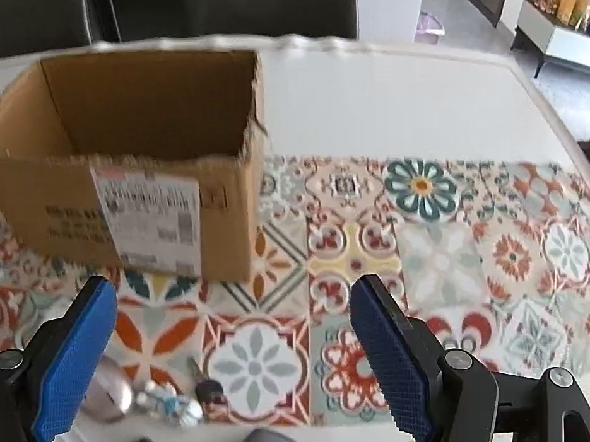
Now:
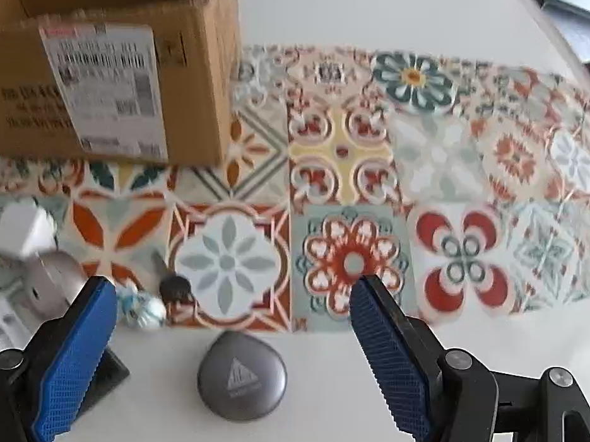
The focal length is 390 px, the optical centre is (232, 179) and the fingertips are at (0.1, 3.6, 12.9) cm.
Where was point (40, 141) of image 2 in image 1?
[78, 249]
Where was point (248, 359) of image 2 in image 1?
out of view
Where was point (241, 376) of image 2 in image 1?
out of view
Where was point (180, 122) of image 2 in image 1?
[215, 250]
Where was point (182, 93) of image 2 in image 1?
[220, 229]
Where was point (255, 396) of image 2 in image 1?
out of view
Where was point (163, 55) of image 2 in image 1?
[206, 201]
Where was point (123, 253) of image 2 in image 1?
[161, 358]
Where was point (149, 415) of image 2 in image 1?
out of view
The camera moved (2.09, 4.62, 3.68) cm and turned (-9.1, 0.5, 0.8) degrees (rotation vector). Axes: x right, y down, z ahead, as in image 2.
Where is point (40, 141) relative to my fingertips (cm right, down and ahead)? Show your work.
In image 1: (78, 249)
Lens distortion: too large to triangulate
Depth by eye ≈ 30.1 cm
Right of the camera ≈ -16.4 cm
Down from the camera ≈ -3.2 cm
Offset = (right, down, depth) - fingertips = (-16.4, -3.2, 30.1) - (0.1, 3.6, 12.9) = (-16.5, -6.8, 17.2) cm
Between the fingers? no
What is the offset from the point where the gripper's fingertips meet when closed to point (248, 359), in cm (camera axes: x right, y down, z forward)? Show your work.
In image 1: out of view, so can't triangulate
Depth by eye ≈ 21.1 cm
Right of the camera ≈ 0.9 cm
Down from the camera ≈ 10.5 cm
Offset = (right, down, depth) - fingertips = (0.9, 10.5, 21.1) - (0.1, 3.6, 12.9) = (0.8, 6.9, 8.2) cm
Between the fingers? no
